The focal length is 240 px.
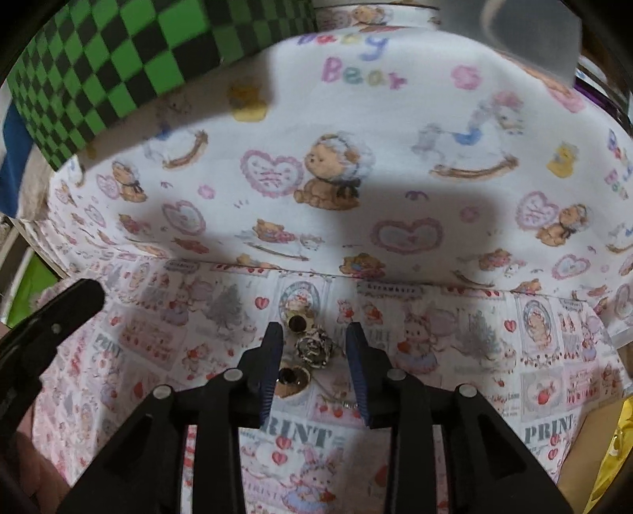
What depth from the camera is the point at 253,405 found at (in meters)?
0.067

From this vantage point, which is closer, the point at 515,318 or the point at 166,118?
the point at 166,118

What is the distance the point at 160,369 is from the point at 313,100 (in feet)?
0.613

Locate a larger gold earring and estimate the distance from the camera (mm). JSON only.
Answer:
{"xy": [292, 380], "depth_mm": 129}

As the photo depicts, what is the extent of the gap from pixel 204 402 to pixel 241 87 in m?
0.108

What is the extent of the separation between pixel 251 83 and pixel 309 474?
0.179m

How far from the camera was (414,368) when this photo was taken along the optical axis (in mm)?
122

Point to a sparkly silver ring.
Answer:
[313,347]

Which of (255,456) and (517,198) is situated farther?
(255,456)

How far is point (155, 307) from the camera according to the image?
0.172m

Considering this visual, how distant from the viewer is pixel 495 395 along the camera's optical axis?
0.099 metres

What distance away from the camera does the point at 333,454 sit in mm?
100

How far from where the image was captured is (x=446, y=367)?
11.8 centimetres

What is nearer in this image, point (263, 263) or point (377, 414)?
point (377, 414)

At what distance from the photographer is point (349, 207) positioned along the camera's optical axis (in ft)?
0.352

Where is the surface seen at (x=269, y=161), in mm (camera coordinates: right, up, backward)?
(-19, 44, -93)

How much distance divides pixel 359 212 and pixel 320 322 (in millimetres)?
73

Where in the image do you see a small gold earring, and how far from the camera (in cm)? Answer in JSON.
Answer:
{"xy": [298, 323], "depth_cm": 14.9}

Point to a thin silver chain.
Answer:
[349,405]

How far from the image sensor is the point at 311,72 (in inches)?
2.39

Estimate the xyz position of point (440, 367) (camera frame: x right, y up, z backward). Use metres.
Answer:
(0.073, -0.058, -0.119)
